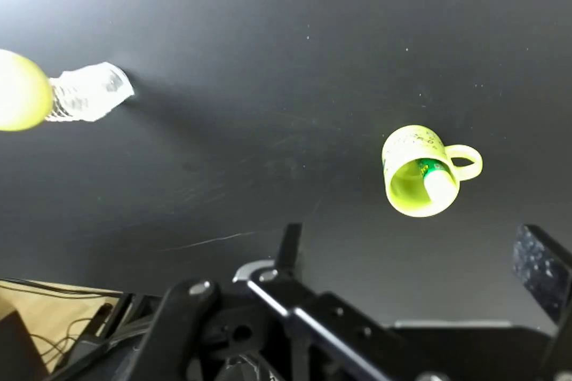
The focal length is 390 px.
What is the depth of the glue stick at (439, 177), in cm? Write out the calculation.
Real span ~ 3.2 cm
Endpoints: (423, 183), (450, 174)
Span in the image = sqrt((450 - 423)**2 + (183 - 174)**2) = 28 px
Distance from the camera = focal length * real span / span in the image = 390 * 3.2 / 28 = 44.6 cm
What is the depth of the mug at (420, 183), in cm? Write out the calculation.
Real span ~ 10.3 cm
Endpoints: (406, 215), (440, 140)
Span in the image = sqrt((440 - 406)**2 + (215 - 140)**2) = 82 px
Distance from the camera = focal length * real span / span in the image = 390 * 10.3 / 82 = 49.0 cm
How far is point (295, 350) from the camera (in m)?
0.10
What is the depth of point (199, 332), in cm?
9.2
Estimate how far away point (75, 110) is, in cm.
43.4
